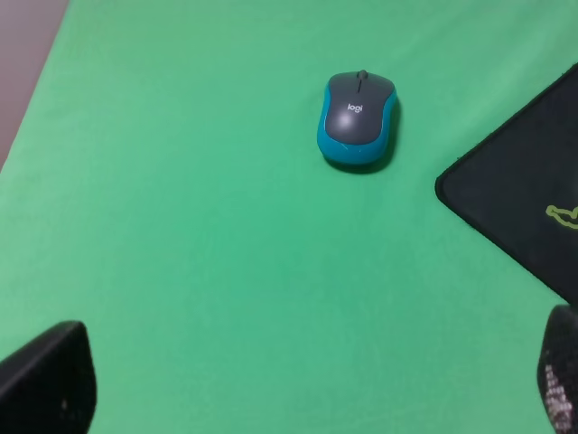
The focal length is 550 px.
How wide should I open the fingers to get around the mouse near (359, 99) in millimeters? 53
depth from camera for the mouse near (359, 99)
(Unit: millimeters) 417
